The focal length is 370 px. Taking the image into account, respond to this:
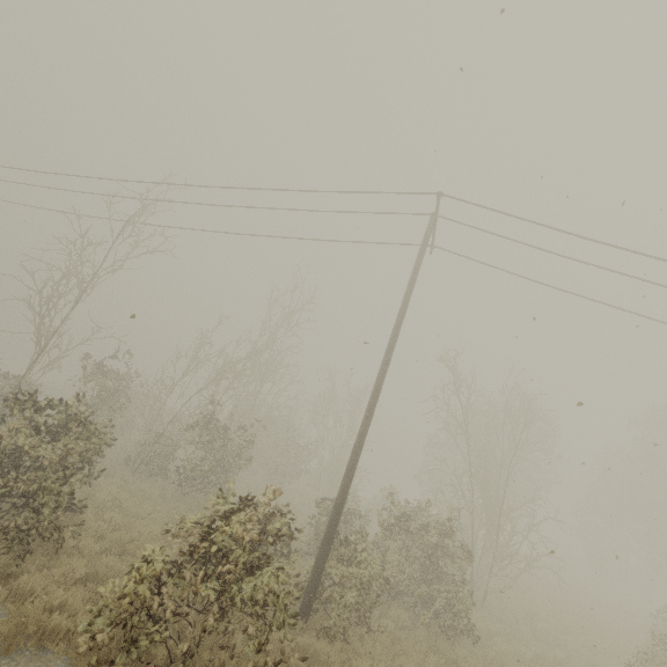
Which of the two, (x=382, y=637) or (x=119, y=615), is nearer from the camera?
(x=119, y=615)

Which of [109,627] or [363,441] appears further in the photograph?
[363,441]

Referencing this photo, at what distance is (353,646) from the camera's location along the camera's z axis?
27.0ft

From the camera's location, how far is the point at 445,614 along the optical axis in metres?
10.8

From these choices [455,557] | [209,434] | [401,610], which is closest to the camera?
[401,610]

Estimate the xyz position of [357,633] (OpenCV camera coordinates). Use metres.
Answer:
(0.60, 7.58, 8.98)

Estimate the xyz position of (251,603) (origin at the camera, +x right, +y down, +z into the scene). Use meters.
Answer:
(-1.37, 4.57, 6.07)

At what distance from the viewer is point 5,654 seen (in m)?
5.31

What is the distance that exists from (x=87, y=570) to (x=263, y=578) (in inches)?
186

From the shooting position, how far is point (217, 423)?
1565 cm

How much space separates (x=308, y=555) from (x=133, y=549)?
6232mm

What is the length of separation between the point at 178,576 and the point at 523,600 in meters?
20.5

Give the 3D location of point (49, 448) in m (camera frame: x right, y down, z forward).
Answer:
(-6.22, 2.56, 8.16)

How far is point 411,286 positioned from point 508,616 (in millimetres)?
13831

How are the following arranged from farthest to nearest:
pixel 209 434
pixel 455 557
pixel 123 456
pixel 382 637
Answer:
pixel 123 456 → pixel 209 434 → pixel 455 557 → pixel 382 637

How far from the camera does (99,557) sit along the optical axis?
8.91 metres

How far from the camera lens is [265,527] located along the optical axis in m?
7.54

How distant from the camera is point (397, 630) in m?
10.5

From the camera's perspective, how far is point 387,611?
11.2m

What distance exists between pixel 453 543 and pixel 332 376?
22158 millimetres

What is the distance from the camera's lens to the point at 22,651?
18.0 feet

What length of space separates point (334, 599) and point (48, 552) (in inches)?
266
